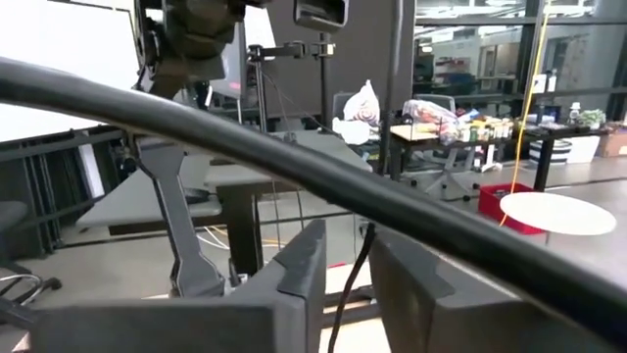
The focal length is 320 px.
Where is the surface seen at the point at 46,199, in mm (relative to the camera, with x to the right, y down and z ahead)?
(-1995, 161, 2288)

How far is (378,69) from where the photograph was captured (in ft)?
10.408

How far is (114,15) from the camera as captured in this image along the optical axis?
248.5cm

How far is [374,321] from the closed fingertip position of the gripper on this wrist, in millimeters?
591

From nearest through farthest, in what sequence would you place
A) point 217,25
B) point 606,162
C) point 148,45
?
point 217,25 < point 148,45 < point 606,162

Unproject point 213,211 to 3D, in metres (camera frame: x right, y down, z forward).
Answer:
(-0.287, 0.091, 0.852)

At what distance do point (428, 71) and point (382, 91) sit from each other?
0.714 meters

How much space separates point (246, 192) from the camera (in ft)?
2.795

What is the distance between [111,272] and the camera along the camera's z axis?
2.128 metres

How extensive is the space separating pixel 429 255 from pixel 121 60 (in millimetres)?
3141

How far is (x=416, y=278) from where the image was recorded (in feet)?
0.213

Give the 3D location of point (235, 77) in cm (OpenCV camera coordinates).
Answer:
(-23.8, -28.2, 89.5)

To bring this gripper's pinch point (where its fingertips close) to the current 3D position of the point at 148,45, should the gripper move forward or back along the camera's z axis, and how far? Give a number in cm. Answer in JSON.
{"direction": "forward", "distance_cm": 19.0}

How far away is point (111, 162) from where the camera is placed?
295.6cm

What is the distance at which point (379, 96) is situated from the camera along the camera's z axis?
3.214m

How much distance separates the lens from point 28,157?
216.6cm

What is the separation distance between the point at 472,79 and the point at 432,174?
118.7cm

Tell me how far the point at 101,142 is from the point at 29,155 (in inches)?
28.06

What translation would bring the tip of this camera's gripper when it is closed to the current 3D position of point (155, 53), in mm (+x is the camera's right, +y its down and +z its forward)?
(-171, -139, 197)

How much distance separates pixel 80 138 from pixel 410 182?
308.1 cm

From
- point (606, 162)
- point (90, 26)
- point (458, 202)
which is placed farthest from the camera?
point (606, 162)

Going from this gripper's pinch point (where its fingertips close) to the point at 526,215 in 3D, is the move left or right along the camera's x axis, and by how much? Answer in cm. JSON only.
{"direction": "right", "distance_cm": 86.8}

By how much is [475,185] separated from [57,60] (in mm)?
3757

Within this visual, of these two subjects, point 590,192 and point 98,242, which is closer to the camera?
point 98,242

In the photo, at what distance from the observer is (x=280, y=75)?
3.135 meters

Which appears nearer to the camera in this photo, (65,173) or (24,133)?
(24,133)

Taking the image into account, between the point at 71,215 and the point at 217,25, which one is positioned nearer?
the point at 217,25
